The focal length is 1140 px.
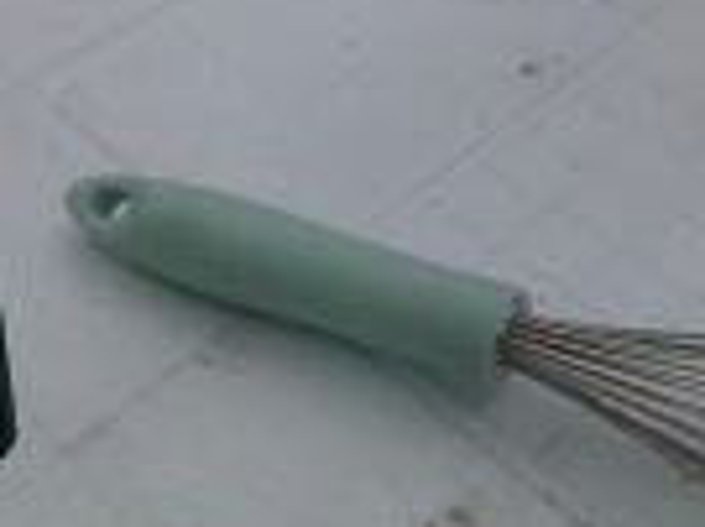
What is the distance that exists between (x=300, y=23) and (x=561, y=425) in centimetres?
17.2

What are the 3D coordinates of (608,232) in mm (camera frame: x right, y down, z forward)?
(66, -8, 287)

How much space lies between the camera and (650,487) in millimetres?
237

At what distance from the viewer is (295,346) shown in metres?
0.27

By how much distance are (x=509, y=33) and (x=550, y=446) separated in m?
0.15

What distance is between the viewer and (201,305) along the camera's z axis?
11.26 inches

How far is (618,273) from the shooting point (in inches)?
10.92

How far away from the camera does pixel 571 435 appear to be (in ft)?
0.81

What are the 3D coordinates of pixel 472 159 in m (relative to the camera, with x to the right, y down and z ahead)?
(0.034, -0.029, 0.311)

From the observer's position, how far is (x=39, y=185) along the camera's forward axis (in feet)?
1.06

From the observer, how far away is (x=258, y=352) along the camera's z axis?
274mm

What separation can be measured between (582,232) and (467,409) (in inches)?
2.40

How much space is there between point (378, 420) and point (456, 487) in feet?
0.08

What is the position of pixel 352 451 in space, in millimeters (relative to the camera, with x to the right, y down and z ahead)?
(1, 40, 252)

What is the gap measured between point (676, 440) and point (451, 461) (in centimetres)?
4.9

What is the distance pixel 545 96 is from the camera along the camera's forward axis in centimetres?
32.6

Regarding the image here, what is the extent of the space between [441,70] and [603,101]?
0.165ft

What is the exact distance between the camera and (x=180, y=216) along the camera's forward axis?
0.28 metres
